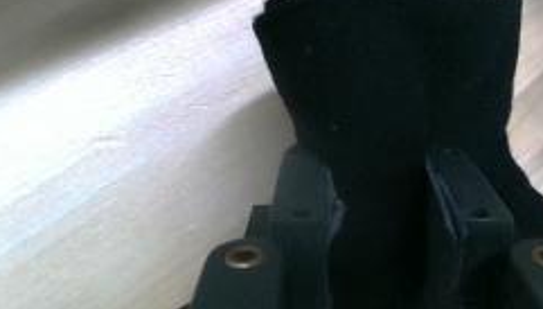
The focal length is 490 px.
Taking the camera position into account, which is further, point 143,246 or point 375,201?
point 143,246

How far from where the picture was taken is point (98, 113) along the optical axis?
0.14 m

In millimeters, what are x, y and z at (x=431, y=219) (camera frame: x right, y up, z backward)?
(30, -12, -90)

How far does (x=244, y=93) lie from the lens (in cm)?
14.7

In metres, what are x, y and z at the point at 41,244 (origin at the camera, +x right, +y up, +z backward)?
(-0.058, -0.023, -0.132)

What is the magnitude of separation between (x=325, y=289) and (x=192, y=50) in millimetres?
90

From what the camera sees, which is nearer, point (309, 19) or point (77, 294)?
point (309, 19)

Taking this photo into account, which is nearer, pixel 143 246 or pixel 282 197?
pixel 282 197

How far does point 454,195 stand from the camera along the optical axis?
0.264ft

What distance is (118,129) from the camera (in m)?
0.14

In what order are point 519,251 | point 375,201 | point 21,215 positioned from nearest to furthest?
point 519,251, point 375,201, point 21,215

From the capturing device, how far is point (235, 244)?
0.07 m

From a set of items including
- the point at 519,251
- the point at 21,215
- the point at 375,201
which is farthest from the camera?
the point at 21,215

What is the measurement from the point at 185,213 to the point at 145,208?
11 millimetres

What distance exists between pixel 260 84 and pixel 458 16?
0.07 metres

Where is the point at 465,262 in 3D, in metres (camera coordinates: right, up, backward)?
(0.030, -0.017, -0.074)

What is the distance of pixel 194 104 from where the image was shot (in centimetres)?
14.4

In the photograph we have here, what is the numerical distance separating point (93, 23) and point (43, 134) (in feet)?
0.11

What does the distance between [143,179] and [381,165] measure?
0.07 meters

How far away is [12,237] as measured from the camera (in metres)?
0.13

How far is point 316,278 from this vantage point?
0.249 feet

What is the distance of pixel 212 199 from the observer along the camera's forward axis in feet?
0.47

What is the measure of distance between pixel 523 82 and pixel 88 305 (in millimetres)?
160
